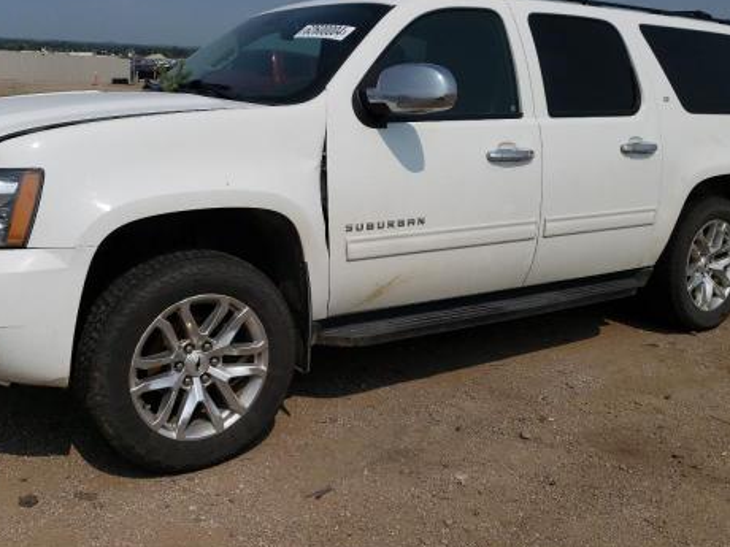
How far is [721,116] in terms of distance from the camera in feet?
15.8

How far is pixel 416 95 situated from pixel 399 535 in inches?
62.3

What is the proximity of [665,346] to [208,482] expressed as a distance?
2.98 metres

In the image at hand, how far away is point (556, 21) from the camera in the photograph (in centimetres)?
413

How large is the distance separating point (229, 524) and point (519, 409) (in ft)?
5.28

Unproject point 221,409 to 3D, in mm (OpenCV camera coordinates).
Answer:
(-562, 533, 3201)

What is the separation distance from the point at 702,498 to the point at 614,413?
0.78 metres

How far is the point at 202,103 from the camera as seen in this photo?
126 inches

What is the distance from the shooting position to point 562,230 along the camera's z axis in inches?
160

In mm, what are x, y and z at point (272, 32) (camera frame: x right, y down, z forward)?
(-457, -1189, 3972)

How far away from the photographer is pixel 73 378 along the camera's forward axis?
9.38 ft

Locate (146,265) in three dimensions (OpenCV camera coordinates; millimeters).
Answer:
(-785, -28, 2909)

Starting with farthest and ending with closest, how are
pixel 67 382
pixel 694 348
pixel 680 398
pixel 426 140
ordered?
1. pixel 694 348
2. pixel 680 398
3. pixel 426 140
4. pixel 67 382

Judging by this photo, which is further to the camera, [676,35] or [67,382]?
[676,35]

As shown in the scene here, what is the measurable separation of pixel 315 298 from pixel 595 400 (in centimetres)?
159

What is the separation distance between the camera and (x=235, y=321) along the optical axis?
3.08 metres

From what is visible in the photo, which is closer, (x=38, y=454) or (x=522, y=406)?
(x=38, y=454)

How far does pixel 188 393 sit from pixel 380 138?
1265 millimetres

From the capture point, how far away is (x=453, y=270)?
3.70m

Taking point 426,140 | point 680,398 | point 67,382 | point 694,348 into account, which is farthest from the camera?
point 694,348

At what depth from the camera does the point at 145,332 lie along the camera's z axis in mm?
2852

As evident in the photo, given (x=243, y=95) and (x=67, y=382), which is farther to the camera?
(x=243, y=95)

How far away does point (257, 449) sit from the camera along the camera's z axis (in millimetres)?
3333
